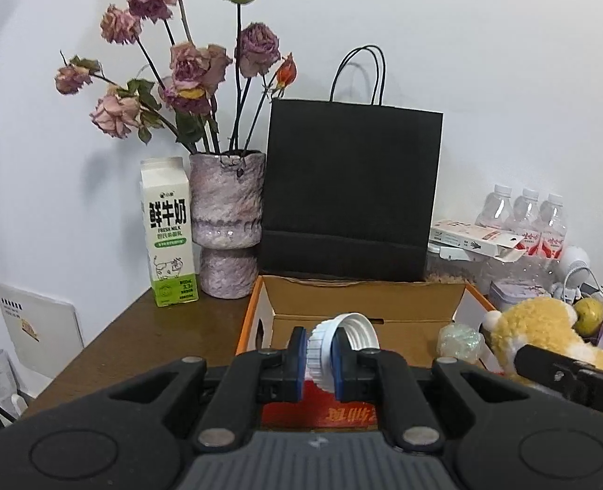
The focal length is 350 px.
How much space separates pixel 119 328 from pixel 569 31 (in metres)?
0.971

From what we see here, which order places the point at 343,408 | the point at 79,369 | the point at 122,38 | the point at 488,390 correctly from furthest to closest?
the point at 122,38
the point at 79,369
the point at 343,408
the point at 488,390

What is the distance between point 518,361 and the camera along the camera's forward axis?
0.164 m

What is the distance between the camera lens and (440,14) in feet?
1.593

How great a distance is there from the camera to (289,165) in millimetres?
501

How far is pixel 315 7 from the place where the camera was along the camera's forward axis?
51.4 cm

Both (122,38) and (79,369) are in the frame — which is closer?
(79,369)

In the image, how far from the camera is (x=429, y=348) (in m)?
0.457

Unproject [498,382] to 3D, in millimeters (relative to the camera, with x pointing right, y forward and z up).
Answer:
(51, 76, -36)

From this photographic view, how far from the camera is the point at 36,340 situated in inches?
33.61

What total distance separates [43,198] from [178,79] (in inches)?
23.73

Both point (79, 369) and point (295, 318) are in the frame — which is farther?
point (295, 318)

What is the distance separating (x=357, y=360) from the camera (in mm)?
104

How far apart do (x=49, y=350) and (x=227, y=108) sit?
91.6 centimetres

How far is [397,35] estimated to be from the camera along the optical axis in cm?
51.2

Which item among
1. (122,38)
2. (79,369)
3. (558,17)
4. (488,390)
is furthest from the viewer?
(558,17)

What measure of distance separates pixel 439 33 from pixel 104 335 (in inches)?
28.75

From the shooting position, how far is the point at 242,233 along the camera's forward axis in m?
0.534

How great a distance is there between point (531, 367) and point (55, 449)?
204 mm

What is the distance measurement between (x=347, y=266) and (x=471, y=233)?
0.666ft

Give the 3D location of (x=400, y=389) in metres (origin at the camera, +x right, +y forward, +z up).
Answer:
(0.024, 0.077, -0.035)

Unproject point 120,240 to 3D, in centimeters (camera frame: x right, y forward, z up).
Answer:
(-40.3, 70.4, 1.2)
